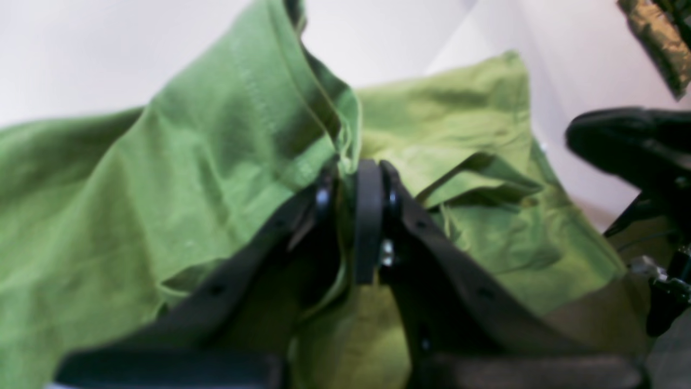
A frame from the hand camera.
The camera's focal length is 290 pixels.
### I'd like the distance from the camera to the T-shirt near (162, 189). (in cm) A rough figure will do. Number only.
14

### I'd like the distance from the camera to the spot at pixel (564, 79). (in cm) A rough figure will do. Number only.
39

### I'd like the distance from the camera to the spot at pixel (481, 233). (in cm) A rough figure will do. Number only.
22

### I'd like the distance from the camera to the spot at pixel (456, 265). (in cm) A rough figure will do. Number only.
7

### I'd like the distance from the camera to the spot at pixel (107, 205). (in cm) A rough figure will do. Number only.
13

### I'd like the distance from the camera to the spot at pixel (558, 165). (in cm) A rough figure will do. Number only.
32

